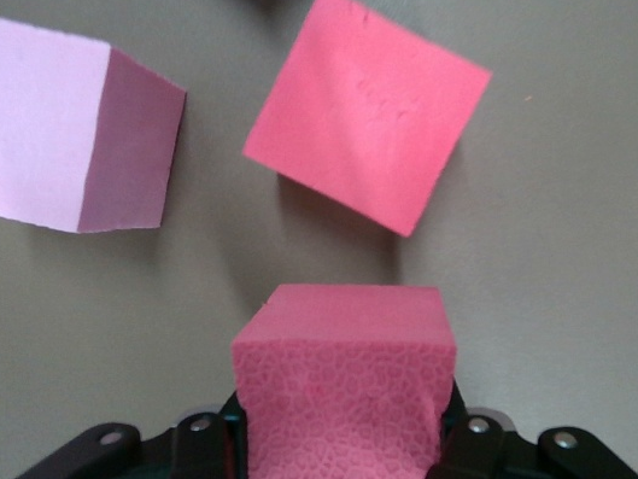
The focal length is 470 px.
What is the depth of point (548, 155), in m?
0.212
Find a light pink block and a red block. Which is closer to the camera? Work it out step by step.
Light pink block: pixel (77, 128), depth ≈ 14.7 cm
Red block: pixel (340, 387), depth ≈ 12.1 cm
Compare the depths: 12.1 < 14.7
Closer: red block
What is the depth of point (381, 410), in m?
0.122
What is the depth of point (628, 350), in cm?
22.0
